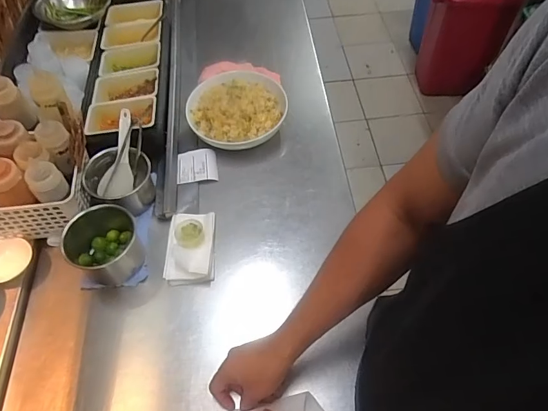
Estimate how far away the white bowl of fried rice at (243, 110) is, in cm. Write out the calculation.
Endpoints: (185, 110), (288, 110)
Actual size ≈ 22.0 cm
Size in pixels = 288 − 185 = 103 px
Focal length ≈ 420 px
Depth = focal length × actual size / size in pixels = 420 × 22.0 / 103 = 89.7 cm
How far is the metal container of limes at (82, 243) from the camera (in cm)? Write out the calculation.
Endpoints: (59, 247), (143, 247)
Actual size ≈ 14.5 cm
Size in pixels = 143 − 59 = 84 px
Depth = focal length × actual size / size in pixels = 420 × 14.5 / 84 = 72.5 cm
